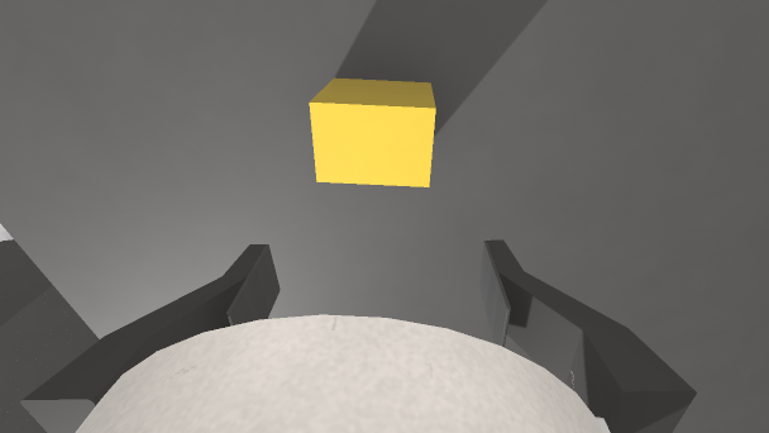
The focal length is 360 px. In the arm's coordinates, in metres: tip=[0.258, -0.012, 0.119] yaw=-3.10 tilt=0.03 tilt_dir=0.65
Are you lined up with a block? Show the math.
Block: at (373, 132)
Going straight down, the gripper lands at: (391, 163)
Error right in the picture ≈ -0.008 m
Error up in the picture ≈ 0.016 m
Picture right, in the arm's axes = (cos(yaw), sin(yaw)) = (cos(-3.10), sin(-3.10)) = (-0.999, -0.042)
Picture up, in the arm's axes = (-sin(yaw), cos(yaw)) = (0.042, -0.999)
Move = error right · picture right + error up · picture up = -0.008 · (-0.999, -0.042) + 0.016 · (0.042, -0.999) = (0.009, -0.016) m
New position = tip + move = (0.258, -0.012) + (0.009, -0.016) = (0.267, -0.028) m
Distance to move = √(0.009² + (-0.016)²) = 0.018 m
Lined up (within 0.02 m)? 0.018 < 0.02, so yes
